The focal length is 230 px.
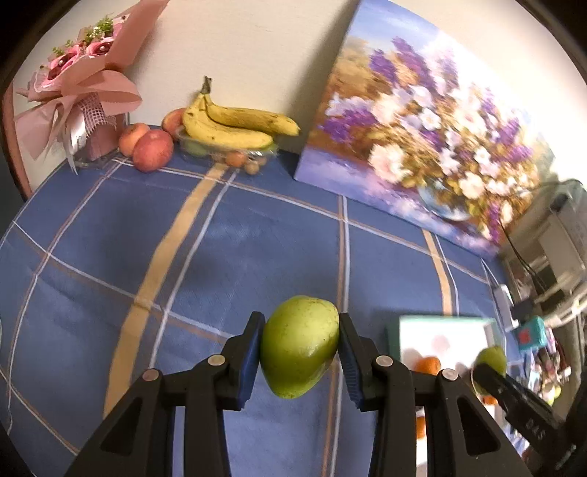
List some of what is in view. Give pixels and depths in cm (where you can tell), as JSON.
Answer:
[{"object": "pink bouquet", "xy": [79, 84]}, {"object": "blue checked tablecloth", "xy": [228, 239], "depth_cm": 27.6}, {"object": "clear bowl", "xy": [224, 152]}]

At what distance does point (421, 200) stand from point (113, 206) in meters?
0.54

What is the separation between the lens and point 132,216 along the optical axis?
250mm

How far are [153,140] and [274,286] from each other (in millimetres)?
305

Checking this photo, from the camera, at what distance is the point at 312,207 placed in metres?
0.35

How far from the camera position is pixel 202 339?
0.20 metres

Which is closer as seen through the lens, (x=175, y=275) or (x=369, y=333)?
(x=175, y=275)

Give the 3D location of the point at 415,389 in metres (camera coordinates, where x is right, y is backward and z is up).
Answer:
(0.043, -0.064, -0.048)

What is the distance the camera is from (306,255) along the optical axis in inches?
11.63

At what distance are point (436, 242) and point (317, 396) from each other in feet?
1.28

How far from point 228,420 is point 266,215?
26.1cm

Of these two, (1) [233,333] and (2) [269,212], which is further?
(2) [269,212]

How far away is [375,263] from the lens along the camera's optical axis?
32.4cm

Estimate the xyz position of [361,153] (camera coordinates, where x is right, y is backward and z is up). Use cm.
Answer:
(11.0, -34.2, 17.7)

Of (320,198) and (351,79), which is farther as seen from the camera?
(320,198)

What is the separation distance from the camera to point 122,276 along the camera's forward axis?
0.20 m

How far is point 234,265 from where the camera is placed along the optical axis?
0.26 m

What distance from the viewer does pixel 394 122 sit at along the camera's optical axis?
298mm
